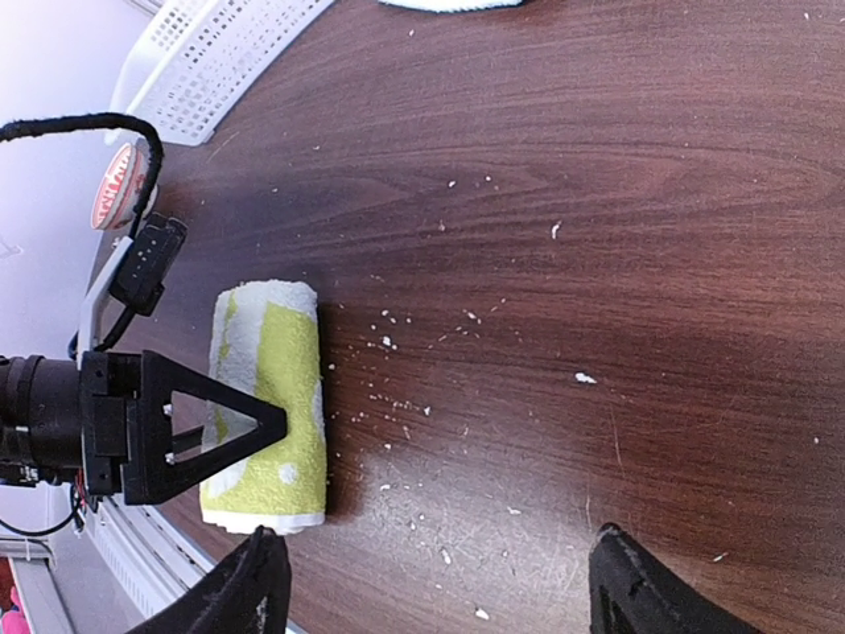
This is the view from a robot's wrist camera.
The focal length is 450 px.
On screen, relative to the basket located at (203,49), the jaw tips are lower.
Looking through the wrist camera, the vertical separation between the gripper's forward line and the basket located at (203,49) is 17.7 cm up.
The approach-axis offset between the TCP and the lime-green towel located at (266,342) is 13.7 cm.
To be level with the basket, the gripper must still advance 32.6 cm.
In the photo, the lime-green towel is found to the left of the gripper.
